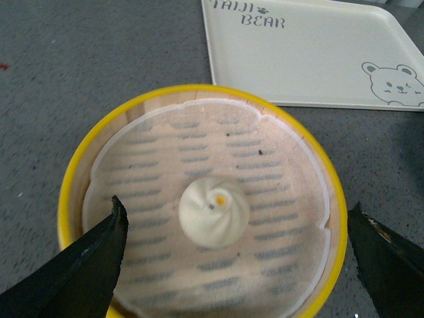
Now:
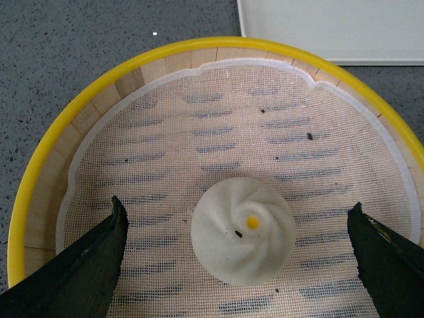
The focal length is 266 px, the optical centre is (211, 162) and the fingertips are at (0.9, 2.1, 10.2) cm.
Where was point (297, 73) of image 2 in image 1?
[250, 110]
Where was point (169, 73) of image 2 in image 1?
[162, 107]
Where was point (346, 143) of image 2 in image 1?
[284, 157]
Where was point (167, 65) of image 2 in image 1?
[162, 101]
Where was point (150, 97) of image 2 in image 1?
[147, 123]
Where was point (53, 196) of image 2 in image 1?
[81, 188]
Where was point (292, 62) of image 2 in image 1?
[246, 102]
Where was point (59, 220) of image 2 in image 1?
[84, 207]
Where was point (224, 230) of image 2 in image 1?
[201, 206]
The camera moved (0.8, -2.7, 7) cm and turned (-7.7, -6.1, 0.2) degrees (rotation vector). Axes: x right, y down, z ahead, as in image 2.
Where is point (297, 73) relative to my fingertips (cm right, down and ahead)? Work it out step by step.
Match in image 1: (250, 110)
Lens distortion: small
With the camera's turn undone = (250, 110) rotated by (7.7, 6.1, -0.2) degrees = (281, 70)
Parallax in x = 281 − 297 = -16 px
Pixels from centre = 281 − 211 = 70 px
Depth = (focal length × move right − pixels from centre × move ahead) ÷ parallax = (266 × 0.8 − 70 × 7) ÷ (-16) = (212.8 − 490) ÷ (-16) = -277.2 ÷ (-16) = 17.3 cm
Right of the camera = (x − centre x) × depth ÷ focal length = (297 − 211) × 17.3 ÷ 266 = 5.6 cm
Down from the camera = (y − centre y) × depth ÷ focal length = (73 − 162) × 17.3 ÷ 266 = -5.8 cm
Offset = (right, down, depth) − fingertips = (5.6, -5.8, 17.3) − (0.9, 2.1, 10.2) = (4.7, -7.9, 7.1) cm
Is that point where the fingertips would close? no
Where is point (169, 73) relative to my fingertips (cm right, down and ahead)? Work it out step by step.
Match in image 1: (162, 107)
Lens distortion: small
With the camera's turn undone = (162, 107) rotated by (7.7, 6.1, -0.2) degrees = (189, 70)
Parallax in x = 189 − 169 = 20 px
Pixels from centre = 189 − 211 = -22 px
Depth = (focal length × move right − pixels from centre × move ahead) ÷ parallax = (266 × 0.8 − (-22) × 7) ÷ 20 = (212.8 − (-154)) ÷ 20 = 366.8 ÷ 20 = 18.3 cm
Right of the camera = (x − centre x) × depth ÷ focal length = (169 − 211) × 18.3 ÷ 266 = -2.9 cm
Down from the camera = (y − centre y) × depth ÷ focal length = (73 − 162) × 18.3 ÷ 266 = -6.1 cm
Offset = (right, down, depth) − fingertips = (-2.9, -6.1, 18.3) − (0.9, 2.1, 10.2) = (-3.8, -8.2, 8.1) cm
Is that point where the fingertips would close? no
